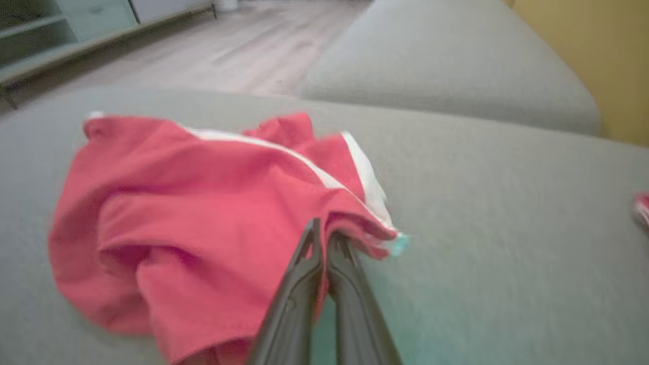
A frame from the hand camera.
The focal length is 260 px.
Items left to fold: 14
- What depth would a depth sensor at the camera report for the point located at (196, 216), in cm?
= 13.6
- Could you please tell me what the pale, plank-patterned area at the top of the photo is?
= It is a floor with a light wood look.
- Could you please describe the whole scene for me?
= A gripper is holding the edge of a crumpled red cloth with white trim, which is lying on a grey upholstered surface. Behind it are another grey upholstered piece, something yellow at the upper right, and a pale wood-look floor. A low cabinet stands at the upper left.
- How far apart, point to point, are the point located at (196, 216) and the point at (377, 154), in cm?
= 16.8
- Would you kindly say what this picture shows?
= The picture shows a gripper pinching a red cloth with white trim on a grey upholstered surface.
- Farther one, the point at (377, 154) or the point at (400, 305)?
= point at (377, 154)
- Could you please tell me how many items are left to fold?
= 14 items
